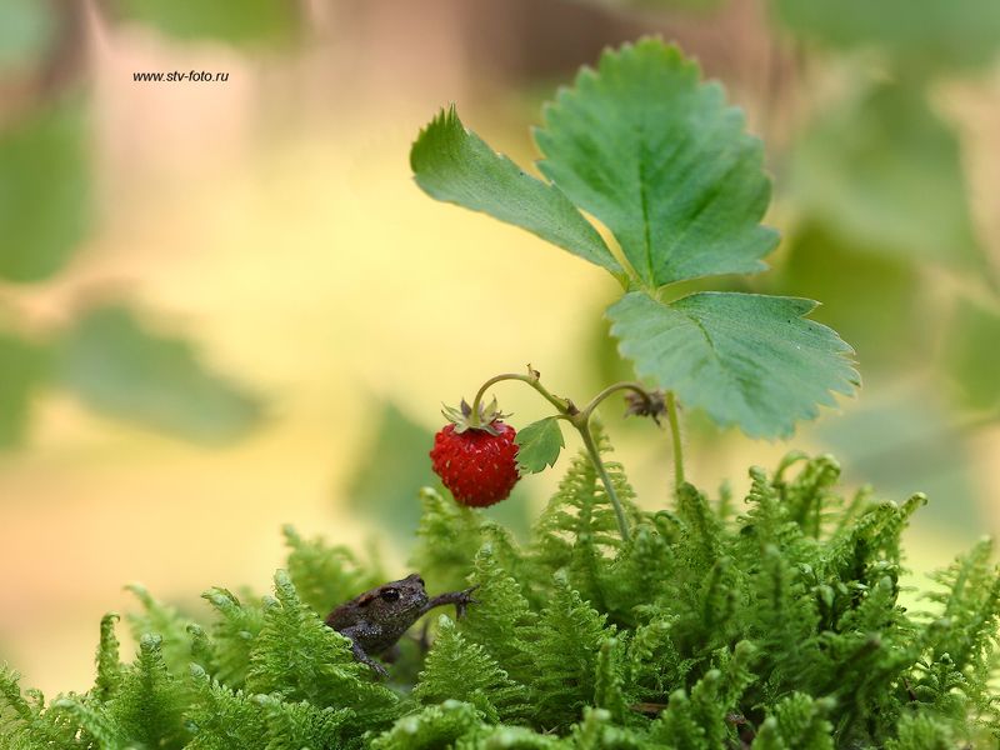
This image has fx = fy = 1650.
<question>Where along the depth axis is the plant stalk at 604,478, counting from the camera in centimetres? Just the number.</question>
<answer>19.9</answer>
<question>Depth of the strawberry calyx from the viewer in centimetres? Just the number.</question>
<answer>20.5</answer>
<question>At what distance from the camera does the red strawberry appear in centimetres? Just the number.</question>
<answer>20.2</answer>
